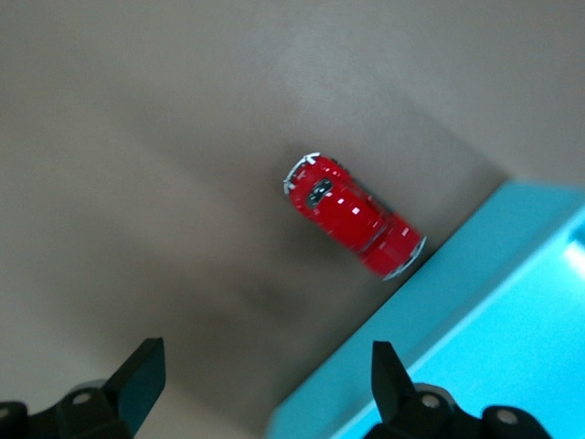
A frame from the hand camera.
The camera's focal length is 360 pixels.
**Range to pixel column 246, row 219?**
~29.1cm

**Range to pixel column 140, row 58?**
~26.4cm

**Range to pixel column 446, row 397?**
~10.7cm

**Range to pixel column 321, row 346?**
~31.7cm

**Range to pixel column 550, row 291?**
~28.3cm

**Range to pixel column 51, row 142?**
~28.8cm

